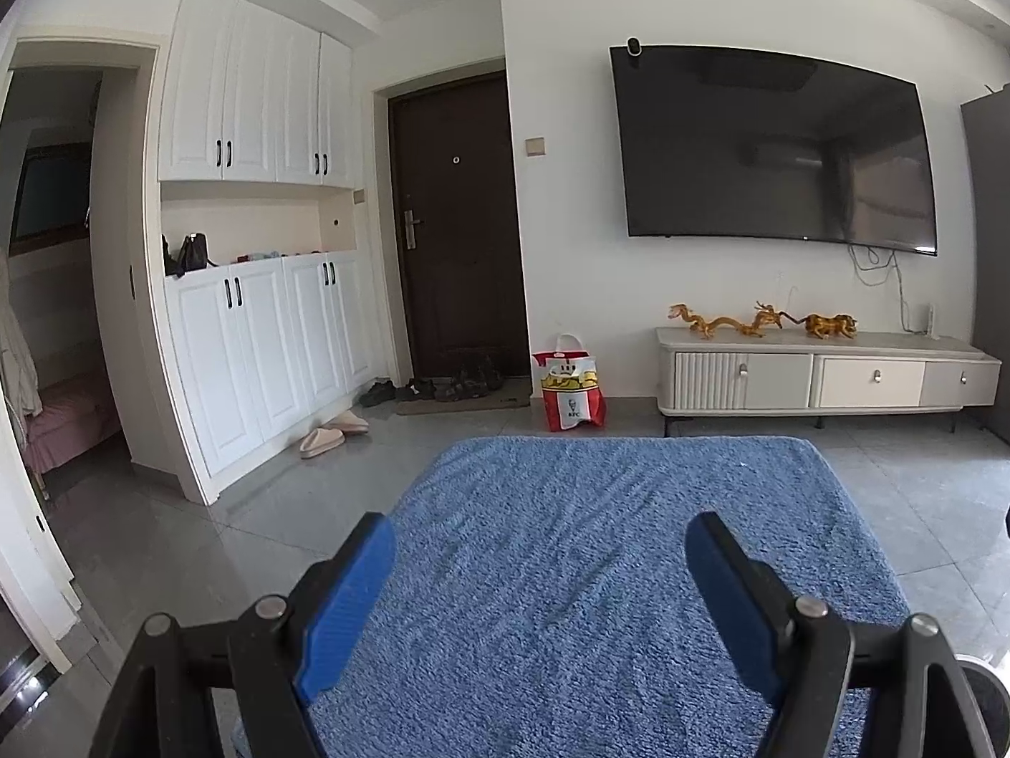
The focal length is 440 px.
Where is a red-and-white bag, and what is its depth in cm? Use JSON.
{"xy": [569, 381], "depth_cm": 181.4}
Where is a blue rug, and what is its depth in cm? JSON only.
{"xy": [541, 675], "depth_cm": 30.0}
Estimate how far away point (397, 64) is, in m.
2.022
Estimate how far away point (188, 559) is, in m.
1.097
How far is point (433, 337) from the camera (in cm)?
281.2
